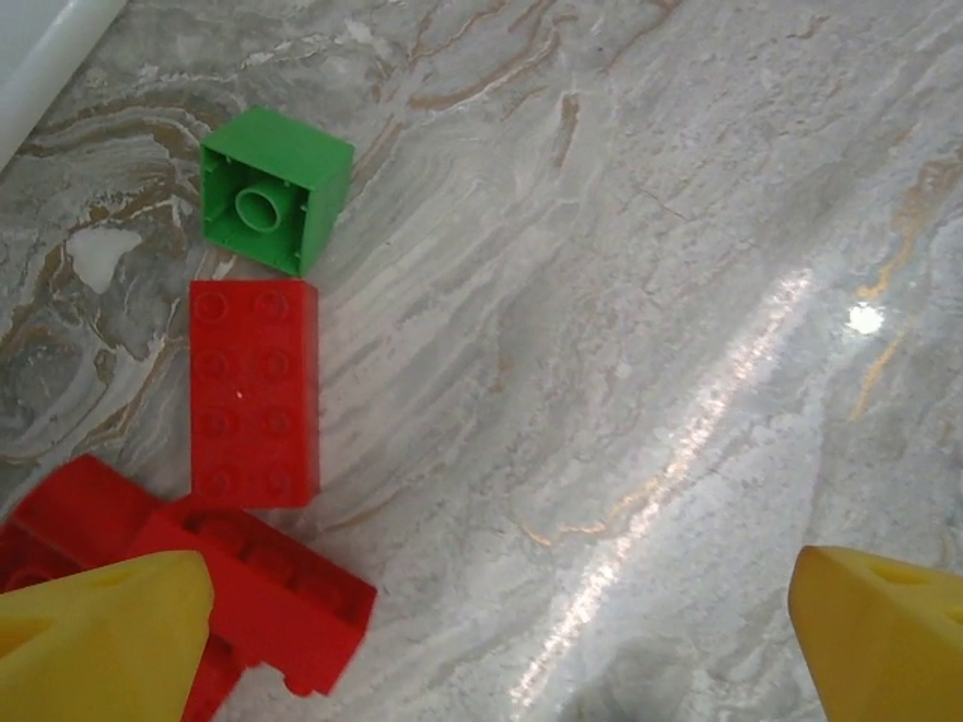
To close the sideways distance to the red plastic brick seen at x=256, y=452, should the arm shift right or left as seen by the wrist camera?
left
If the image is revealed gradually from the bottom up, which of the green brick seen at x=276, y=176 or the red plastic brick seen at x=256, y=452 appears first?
the red plastic brick
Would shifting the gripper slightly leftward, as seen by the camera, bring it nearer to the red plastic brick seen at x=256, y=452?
yes
